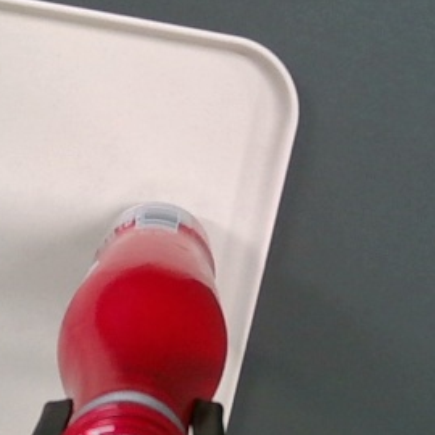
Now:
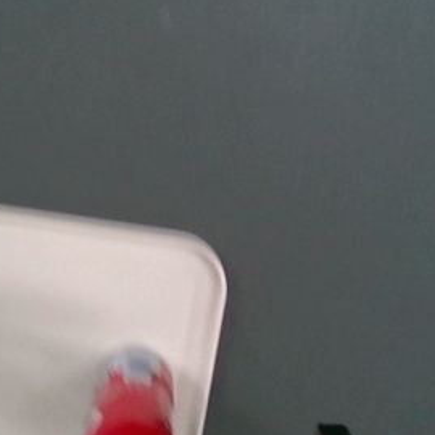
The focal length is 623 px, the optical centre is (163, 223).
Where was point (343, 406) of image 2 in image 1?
out of view
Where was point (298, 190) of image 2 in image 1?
out of view
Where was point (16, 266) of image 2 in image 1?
[8, 71]
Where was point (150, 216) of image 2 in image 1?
[196, 5]
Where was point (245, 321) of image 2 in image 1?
[320, 163]
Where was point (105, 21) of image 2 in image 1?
out of view
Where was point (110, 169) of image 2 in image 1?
out of view
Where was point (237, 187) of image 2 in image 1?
out of view
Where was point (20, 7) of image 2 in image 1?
out of view
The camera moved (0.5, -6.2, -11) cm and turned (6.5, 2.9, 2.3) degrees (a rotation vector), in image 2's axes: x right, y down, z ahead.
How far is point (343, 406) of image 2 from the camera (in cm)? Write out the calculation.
Same point in image 1: out of view, so can't triangulate
Depth ≈ 42.4 cm
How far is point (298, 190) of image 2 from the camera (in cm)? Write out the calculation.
Same point in image 1: out of view, so can't triangulate
Depth ≈ 40.2 cm
